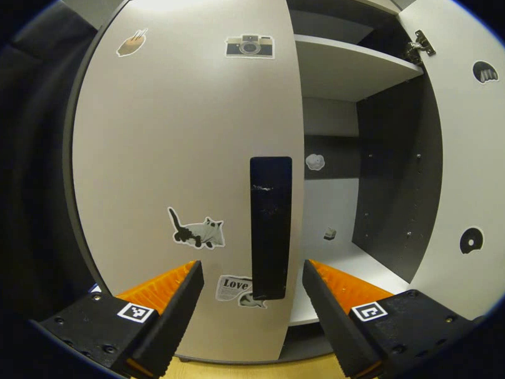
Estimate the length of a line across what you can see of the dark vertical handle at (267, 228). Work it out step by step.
True span ≈ 2.8 cm
Edge pixels: (251, 228), (290, 228)
Span in pixels = 290 − 251 = 39 px
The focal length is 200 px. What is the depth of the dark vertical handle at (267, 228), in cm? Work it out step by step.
Distance = focal length × true span / span in pixels = 200 × 2.8 / 39 = 14.4 cm
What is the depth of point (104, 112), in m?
0.15
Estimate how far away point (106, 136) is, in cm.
15.6
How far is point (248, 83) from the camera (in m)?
0.16
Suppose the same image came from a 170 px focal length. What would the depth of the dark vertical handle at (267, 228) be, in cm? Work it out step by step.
Distance = focal length × true span / span in pixels = 170 × 2.8 / 39 = 12.2 cm
